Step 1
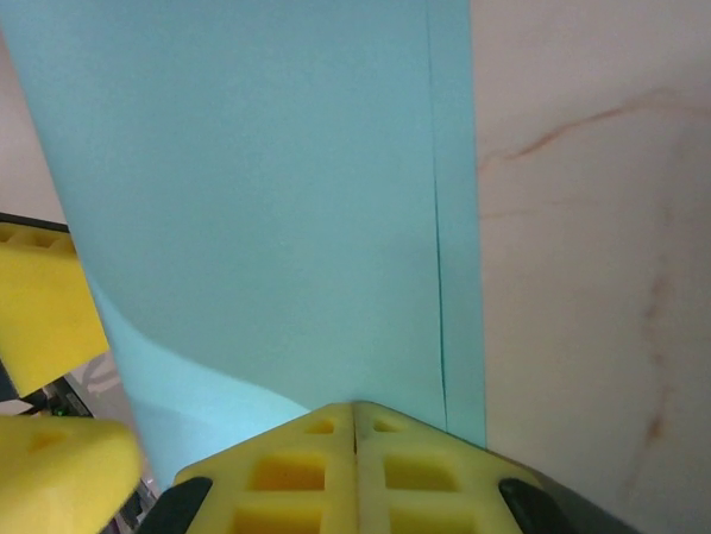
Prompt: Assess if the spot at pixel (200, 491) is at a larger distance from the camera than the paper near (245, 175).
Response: nope

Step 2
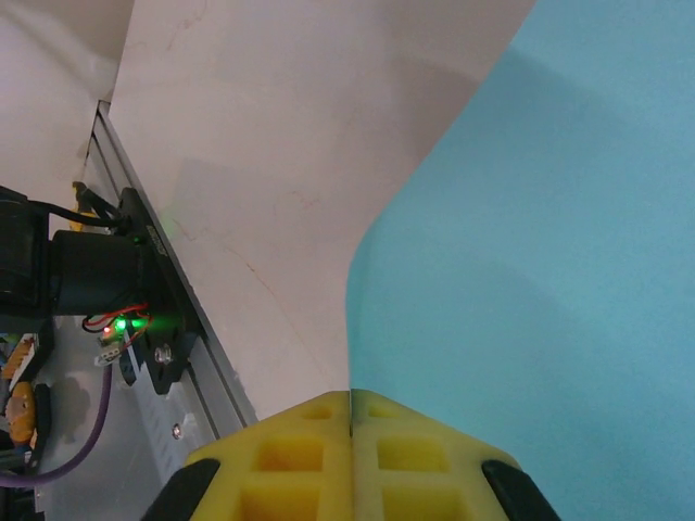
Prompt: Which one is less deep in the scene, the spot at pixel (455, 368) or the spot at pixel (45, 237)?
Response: spot at pixel (455, 368)

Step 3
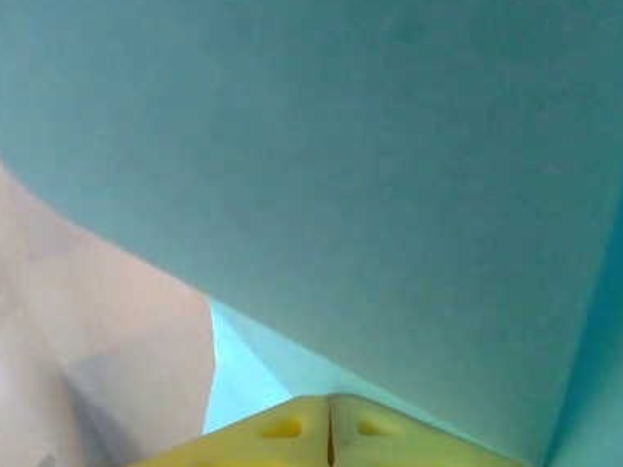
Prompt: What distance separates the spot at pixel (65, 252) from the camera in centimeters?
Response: 17.6

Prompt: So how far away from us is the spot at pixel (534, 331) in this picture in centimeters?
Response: 7.4

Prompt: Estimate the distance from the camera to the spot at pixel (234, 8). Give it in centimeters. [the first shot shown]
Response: 7.3

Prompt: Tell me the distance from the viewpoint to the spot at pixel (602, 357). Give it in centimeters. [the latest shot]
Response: 6.9

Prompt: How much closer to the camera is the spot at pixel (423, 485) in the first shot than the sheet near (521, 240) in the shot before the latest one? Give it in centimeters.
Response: 4.9

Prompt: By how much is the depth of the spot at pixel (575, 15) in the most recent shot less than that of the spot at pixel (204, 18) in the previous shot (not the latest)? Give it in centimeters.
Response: 24.8

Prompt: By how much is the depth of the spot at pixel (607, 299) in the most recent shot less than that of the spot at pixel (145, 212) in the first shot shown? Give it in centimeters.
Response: 4.3

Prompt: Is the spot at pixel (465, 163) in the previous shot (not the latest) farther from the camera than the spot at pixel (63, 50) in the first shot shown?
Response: yep

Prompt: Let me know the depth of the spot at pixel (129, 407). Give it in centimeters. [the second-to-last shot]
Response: 36.5

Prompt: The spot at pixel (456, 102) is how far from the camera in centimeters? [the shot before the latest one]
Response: 14.2

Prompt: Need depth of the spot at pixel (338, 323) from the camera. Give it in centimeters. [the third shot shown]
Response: 9.3

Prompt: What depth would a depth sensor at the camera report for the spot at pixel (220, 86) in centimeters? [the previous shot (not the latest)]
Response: 27.8

